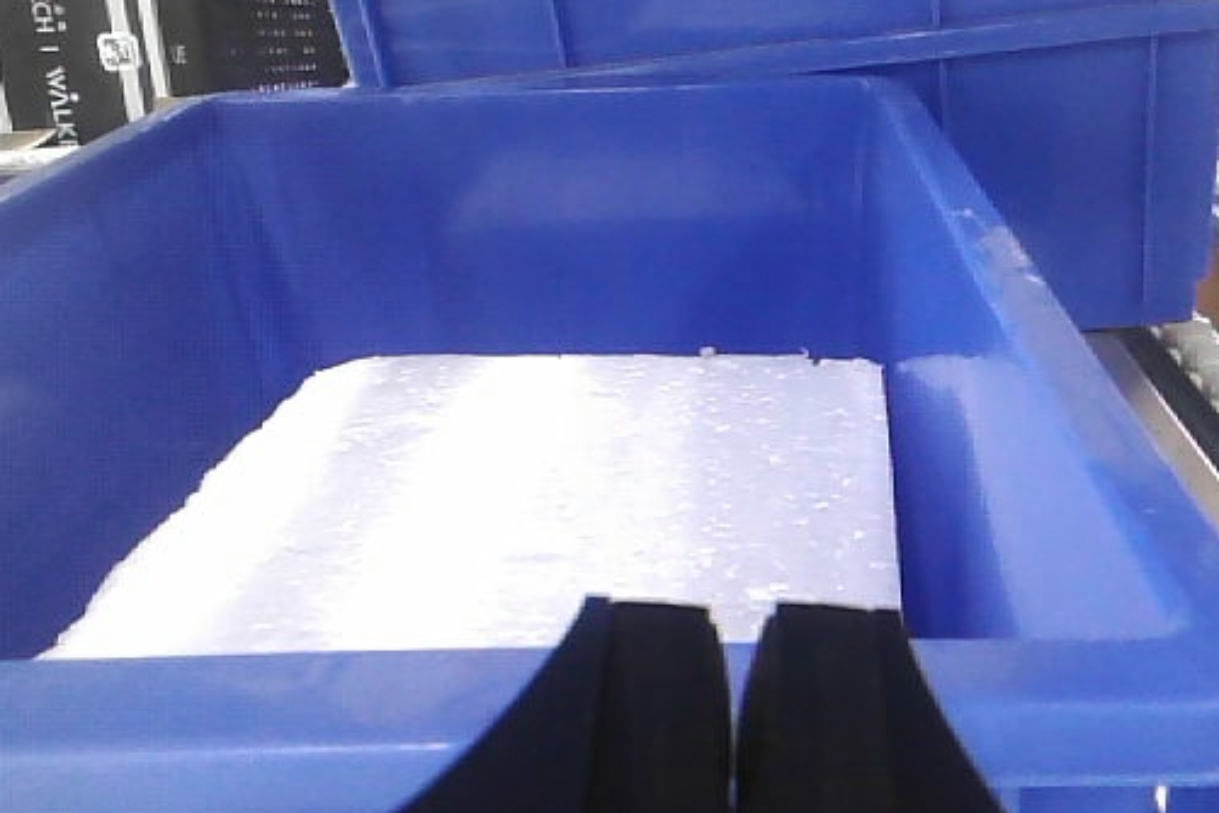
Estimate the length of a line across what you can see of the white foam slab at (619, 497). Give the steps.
Physical span ≈ 24.0 cm
Opposite edges: (184, 509), (890, 490)
Apparent span = √((890 − 184)² + (509 − 490)²) = 706 px
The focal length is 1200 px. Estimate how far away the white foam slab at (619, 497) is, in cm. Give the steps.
Depth = focal length × physical span / apparent span = 1200 × 24.0 / 706 = 40.8 cm
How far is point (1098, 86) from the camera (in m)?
0.604
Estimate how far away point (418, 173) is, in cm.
59.2
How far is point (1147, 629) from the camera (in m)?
0.184
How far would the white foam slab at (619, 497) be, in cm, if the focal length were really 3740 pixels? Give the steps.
Depth = focal length × physical span / apparent span = 3740 × 24.0 / 706 = 127.1 cm
